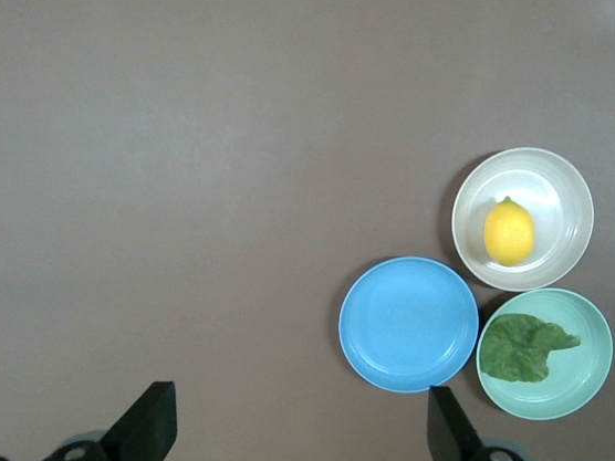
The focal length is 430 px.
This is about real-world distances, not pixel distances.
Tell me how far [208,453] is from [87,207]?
0.40 metres

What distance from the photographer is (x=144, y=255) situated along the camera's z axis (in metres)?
0.62

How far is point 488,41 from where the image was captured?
0.57 metres

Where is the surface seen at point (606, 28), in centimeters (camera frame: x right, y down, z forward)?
(40.5, -27.5, 56.5)

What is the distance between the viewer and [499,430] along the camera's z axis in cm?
62.2

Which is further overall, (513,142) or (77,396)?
(77,396)

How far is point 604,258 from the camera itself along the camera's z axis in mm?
592

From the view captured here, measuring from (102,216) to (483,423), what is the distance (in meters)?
0.64

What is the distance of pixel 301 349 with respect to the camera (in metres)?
0.62

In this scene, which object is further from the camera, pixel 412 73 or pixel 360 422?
pixel 360 422

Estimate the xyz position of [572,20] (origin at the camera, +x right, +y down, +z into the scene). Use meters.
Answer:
(0.358, -0.284, 0.566)

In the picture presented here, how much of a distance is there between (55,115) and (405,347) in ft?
1.92

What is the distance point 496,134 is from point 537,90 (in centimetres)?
8.1

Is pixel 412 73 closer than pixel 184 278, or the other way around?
pixel 412 73

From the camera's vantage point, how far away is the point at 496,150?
58.6 centimetres

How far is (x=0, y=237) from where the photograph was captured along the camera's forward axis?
0.62 m

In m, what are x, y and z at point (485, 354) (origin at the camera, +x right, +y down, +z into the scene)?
(0.255, 0.178, 0.596)

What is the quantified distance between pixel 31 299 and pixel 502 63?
74.1cm

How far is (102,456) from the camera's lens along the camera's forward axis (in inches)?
4.31

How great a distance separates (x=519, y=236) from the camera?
0.54 m

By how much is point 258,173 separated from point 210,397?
0.34 meters
